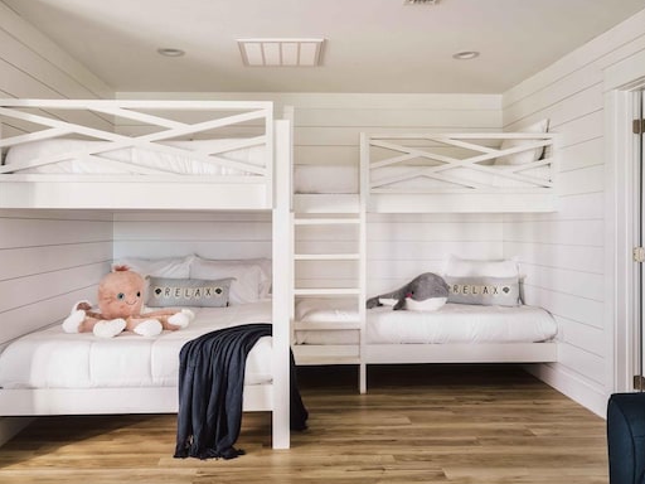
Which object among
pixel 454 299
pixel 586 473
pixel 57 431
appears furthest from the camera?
pixel 454 299

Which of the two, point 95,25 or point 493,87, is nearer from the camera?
point 95,25

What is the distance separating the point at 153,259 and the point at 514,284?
9.79ft

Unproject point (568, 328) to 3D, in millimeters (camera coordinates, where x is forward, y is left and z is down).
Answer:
(4008, -1661, 583)

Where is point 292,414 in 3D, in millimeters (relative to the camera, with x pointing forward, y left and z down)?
(3182, 163, 938)

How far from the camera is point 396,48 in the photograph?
376 centimetres

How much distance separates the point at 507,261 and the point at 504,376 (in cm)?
93

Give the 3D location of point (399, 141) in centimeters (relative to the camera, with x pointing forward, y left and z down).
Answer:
(520, -68, -89)

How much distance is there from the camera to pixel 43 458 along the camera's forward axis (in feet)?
9.29

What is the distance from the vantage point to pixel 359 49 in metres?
3.79

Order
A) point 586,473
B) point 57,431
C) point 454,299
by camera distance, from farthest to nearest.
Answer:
point 454,299, point 57,431, point 586,473

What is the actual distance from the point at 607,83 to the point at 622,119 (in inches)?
9.6

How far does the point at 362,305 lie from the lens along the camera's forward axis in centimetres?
399

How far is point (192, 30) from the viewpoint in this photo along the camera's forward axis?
3.41 m

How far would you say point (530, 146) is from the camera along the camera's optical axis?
4.11m

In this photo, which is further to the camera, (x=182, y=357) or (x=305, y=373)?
(x=305, y=373)

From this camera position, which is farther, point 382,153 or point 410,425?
point 382,153

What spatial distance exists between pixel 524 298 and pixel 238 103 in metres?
2.94

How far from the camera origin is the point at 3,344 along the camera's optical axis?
2995 mm

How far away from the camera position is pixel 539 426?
11.0ft

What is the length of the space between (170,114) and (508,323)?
3.27 metres

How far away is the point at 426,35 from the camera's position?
353 cm

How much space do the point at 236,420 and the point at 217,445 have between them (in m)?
0.15
